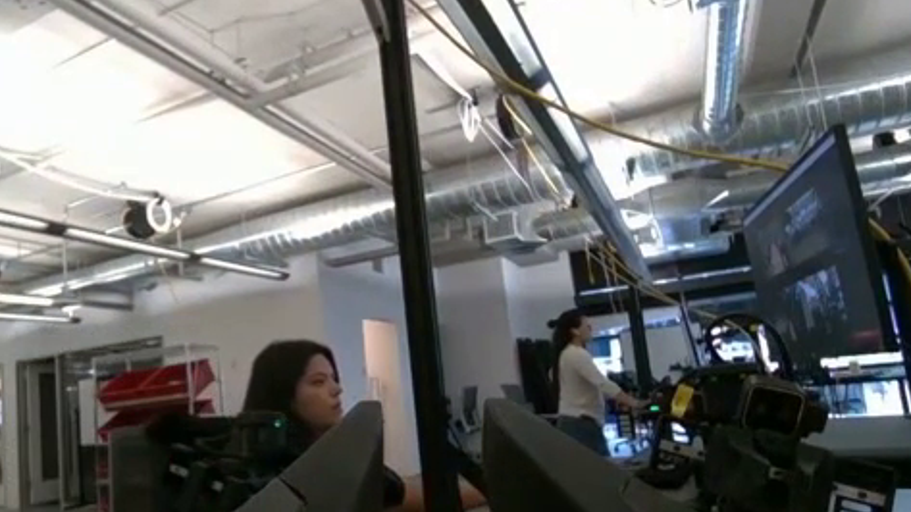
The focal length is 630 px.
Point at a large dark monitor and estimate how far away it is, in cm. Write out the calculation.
Pixel: (811, 245)
Edge pixels: (790, 170), (836, 355)
Apparent span = sqrt((836 - 790)^2 + (355 - 170)^2) = 191 px
Real span ≈ 36.1 cm
Distance from the camera = focal length * real span / apparent span = 630 * 36.1 / 191 = 119.1 cm
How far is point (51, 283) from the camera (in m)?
5.535
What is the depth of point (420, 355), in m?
0.835
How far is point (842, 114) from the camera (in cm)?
377.2
